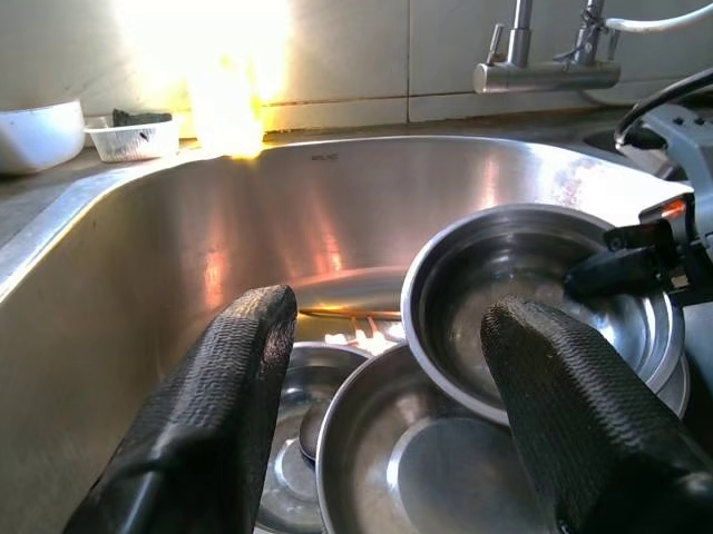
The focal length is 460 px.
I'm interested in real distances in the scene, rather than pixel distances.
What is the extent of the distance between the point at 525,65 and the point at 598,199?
0.548 feet

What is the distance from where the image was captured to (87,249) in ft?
1.034

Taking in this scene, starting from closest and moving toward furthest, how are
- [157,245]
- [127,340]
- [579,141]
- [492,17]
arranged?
[127,340] → [157,245] → [579,141] → [492,17]

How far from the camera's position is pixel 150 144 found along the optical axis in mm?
453

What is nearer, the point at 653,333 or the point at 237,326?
the point at 237,326

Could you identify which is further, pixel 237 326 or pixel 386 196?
pixel 386 196

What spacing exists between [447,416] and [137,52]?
48.4cm

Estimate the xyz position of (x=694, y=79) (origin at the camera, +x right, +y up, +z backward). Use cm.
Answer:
(15.5, 8.8, -21.0)

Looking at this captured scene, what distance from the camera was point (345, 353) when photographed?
39.0cm

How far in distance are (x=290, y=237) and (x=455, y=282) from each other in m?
0.259

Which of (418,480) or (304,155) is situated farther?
(304,155)

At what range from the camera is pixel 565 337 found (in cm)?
7.3

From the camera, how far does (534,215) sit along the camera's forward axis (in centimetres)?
31.5

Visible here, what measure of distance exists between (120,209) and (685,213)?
396 millimetres

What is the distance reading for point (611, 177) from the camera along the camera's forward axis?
39.8 cm

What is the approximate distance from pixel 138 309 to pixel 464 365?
0.270 metres

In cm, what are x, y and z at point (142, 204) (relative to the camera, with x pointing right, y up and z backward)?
(-19.7, 5.7, -40.2)

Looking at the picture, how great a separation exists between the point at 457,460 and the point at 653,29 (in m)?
0.419

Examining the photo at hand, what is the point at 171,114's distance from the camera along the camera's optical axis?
0.506m

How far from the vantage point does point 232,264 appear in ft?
1.614

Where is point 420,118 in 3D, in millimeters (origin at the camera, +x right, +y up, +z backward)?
(76, 193, -585)

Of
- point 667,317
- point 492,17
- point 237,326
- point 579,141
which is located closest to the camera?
point 237,326

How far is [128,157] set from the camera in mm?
450
